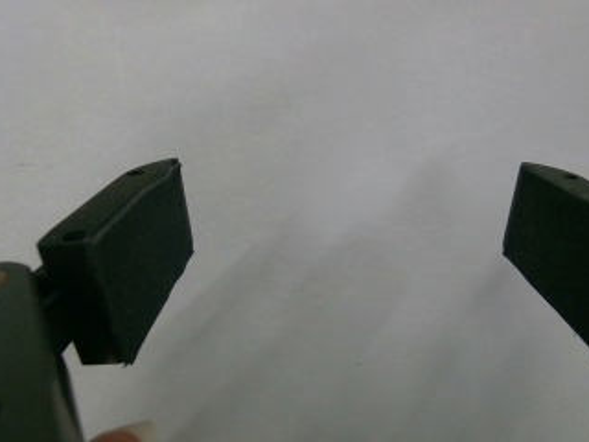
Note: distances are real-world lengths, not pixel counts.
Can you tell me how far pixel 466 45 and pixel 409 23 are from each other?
0.025m

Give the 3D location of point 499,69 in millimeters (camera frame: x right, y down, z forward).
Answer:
(80, -59, 148)

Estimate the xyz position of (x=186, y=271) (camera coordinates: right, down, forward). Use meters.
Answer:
(-0.034, 0.016, 0.128)

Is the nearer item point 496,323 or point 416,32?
point 496,323

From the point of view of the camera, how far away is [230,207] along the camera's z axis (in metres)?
0.135

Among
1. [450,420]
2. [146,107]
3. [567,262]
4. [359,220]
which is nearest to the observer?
[567,262]

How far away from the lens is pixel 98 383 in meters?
0.118

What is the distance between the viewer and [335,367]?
0.378ft

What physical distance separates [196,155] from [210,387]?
7.6 cm

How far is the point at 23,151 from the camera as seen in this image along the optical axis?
0.147 m

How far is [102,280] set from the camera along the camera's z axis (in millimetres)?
66

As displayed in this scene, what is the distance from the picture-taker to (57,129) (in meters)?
0.150

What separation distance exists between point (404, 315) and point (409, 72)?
9.2cm

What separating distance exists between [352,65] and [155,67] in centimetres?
7.6

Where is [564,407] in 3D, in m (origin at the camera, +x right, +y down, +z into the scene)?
(0.077, 0.053, 0.107)

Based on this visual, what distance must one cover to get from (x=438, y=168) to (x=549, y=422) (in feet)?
0.273

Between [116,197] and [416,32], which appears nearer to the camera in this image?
[116,197]

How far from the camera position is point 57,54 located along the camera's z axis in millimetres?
163

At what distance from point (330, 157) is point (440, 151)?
0.129ft

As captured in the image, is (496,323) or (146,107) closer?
(496,323)

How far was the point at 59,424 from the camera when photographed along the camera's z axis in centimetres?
4.4

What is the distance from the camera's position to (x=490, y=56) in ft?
0.494

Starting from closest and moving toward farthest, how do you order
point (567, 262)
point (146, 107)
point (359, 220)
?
point (567, 262) → point (359, 220) → point (146, 107)
